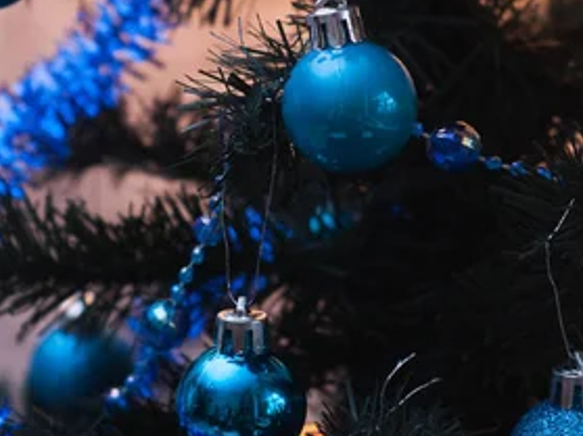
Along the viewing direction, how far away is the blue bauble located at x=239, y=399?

19.0 inches

